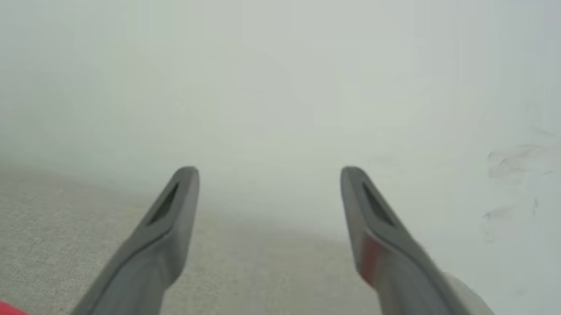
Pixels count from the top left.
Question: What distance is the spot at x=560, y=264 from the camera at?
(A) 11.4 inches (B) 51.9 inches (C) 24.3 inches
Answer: C

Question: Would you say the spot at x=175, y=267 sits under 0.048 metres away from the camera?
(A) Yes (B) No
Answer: B

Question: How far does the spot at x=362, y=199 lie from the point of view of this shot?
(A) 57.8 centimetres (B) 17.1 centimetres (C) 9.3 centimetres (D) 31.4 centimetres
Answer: C

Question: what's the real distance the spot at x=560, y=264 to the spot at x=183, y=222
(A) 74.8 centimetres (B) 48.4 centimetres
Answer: A

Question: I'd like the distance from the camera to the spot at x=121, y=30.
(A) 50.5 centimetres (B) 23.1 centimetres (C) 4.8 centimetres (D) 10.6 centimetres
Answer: A

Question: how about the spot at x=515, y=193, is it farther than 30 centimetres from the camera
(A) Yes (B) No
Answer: A

